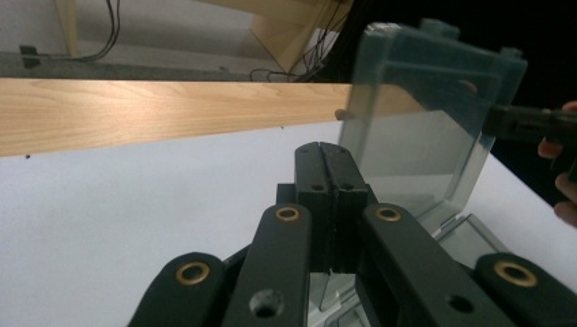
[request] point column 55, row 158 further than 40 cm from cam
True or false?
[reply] False
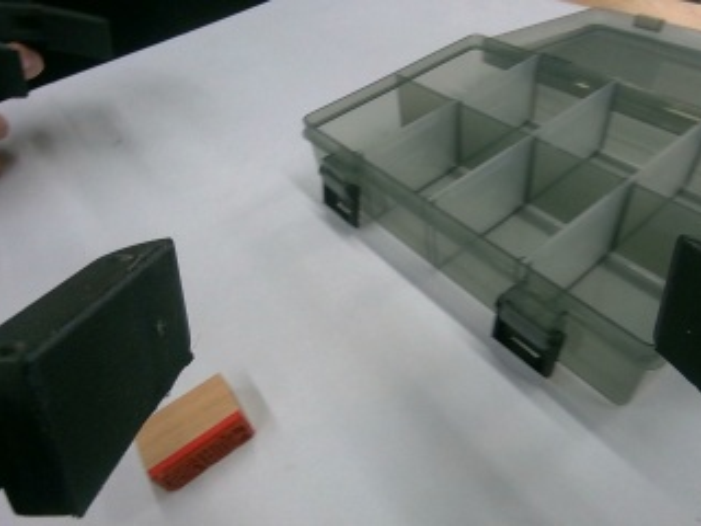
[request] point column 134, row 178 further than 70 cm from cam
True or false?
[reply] False
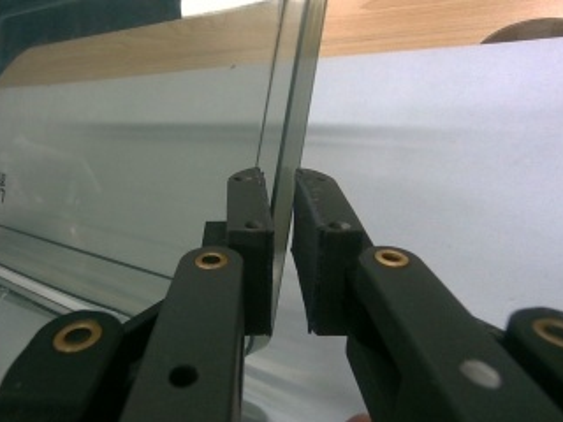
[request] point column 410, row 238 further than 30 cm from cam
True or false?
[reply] False
